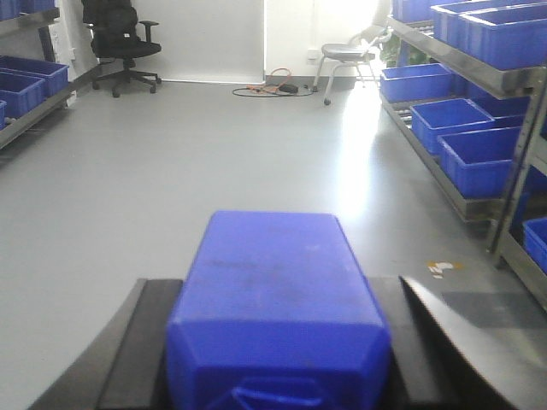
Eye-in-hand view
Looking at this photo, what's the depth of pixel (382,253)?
about 177.2 cm
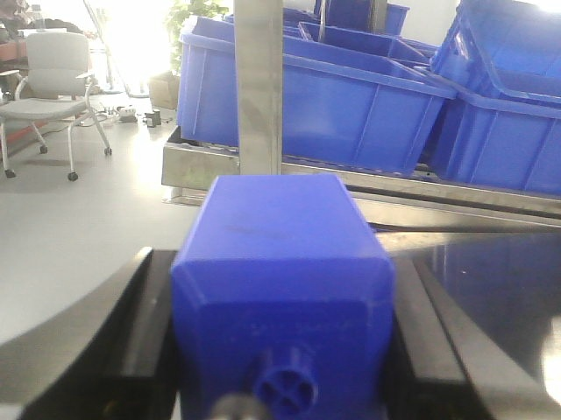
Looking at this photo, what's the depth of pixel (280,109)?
about 60.5 cm
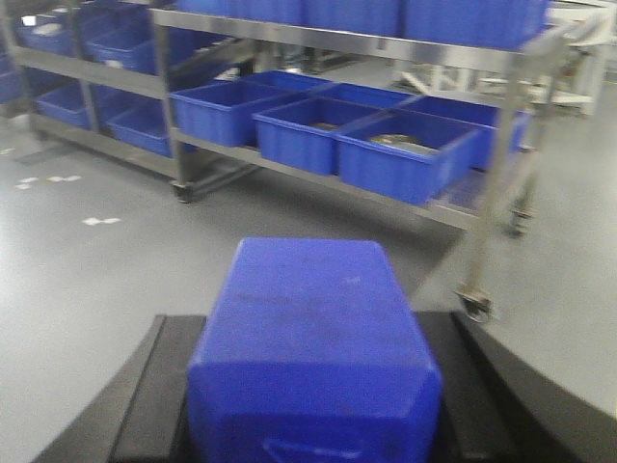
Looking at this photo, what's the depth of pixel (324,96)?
about 196.1 cm
